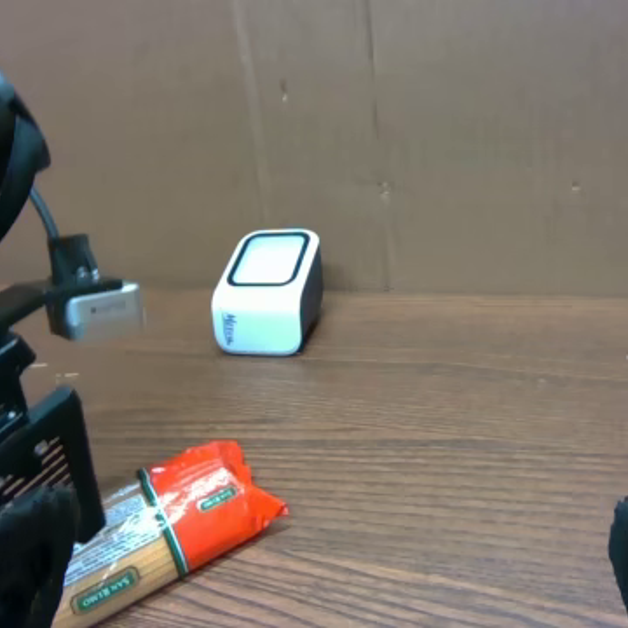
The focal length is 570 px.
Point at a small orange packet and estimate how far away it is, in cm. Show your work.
Location: (192, 508)
Opposite edges: (126, 485), (176, 577)
Span in pixels = sqrt((176 - 126)^2 + (577 - 485)^2) = 105 px
Actual span: about 6.1 cm
Distance = focal length * actual span / span in pixels = 570 * 6.1 / 105 = 33.1 cm
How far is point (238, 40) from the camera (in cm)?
59.5
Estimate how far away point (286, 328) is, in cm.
52.9
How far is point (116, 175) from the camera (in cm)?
72.1
